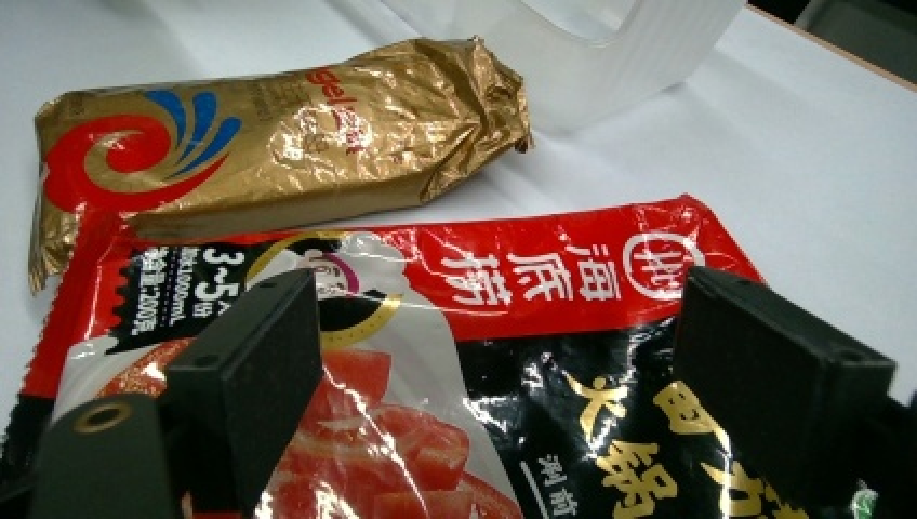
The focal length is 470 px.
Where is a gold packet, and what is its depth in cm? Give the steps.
Location: (221, 156)
Edge pixels: (40, 194), (521, 87)
Apparent span = sqrt((521 - 40)^2 + (194 - 87)^2) = 493 px
Real span: about 17.3 cm
Distance = focal length * real span / apparent span = 470 * 17.3 / 493 = 16.5 cm
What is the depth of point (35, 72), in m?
0.20
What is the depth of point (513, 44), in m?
0.21
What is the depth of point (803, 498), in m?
0.07
